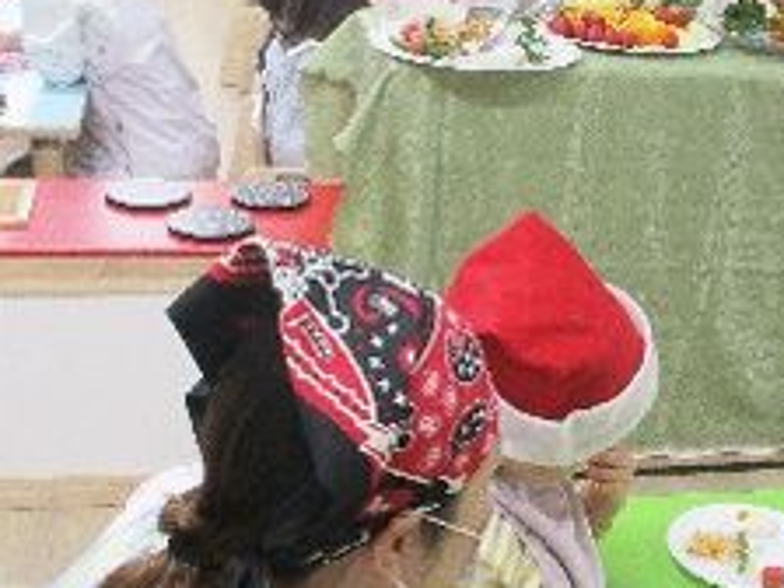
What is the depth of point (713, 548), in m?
1.958
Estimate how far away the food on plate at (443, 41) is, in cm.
322.7
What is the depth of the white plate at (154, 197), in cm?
326.4
